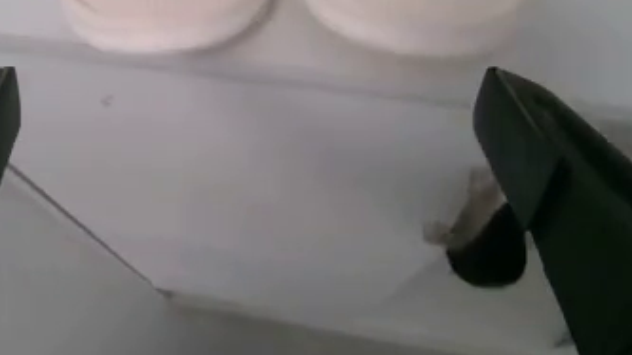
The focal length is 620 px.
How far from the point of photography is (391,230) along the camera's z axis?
41.1cm

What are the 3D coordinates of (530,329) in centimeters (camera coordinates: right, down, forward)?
(28.0, 20.0, 91.8)

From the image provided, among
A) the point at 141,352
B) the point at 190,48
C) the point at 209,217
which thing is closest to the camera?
the point at 190,48

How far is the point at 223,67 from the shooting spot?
8.64 inches

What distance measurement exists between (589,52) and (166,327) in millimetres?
912

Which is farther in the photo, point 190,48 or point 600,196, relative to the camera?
point 190,48

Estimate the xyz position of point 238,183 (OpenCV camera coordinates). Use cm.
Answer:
(-4.3, 0.3, 34.1)

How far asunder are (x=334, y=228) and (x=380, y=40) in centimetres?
22.0

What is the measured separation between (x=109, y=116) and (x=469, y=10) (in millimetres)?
154

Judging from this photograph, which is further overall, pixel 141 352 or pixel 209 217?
pixel 141 352

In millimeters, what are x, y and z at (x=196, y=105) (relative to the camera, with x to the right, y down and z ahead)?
(-48, -29, 247)

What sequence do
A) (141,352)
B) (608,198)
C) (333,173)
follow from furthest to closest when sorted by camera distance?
(141,352), (333,173), (608,198)

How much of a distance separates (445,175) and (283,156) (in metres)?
0.073

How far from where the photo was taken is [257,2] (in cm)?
22.3

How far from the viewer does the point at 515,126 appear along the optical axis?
122mm

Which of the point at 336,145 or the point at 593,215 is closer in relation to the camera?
the point at 593,215

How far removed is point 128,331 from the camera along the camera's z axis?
40.12 inches

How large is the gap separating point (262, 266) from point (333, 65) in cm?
39.6

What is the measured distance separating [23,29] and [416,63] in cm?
14.4

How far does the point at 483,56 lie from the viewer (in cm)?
22.6

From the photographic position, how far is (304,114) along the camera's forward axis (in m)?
0.246

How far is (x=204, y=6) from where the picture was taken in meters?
0.223

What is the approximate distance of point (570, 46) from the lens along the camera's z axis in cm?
23.1
